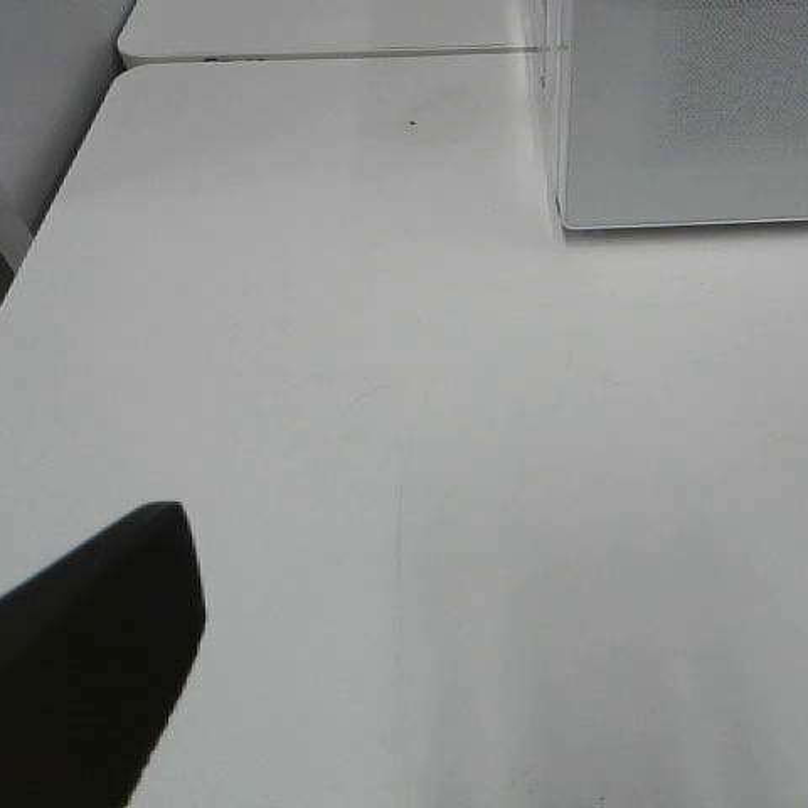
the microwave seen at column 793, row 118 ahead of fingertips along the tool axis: 411 mm.
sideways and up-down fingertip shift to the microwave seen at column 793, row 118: 167 mm right, then 34 mm up.
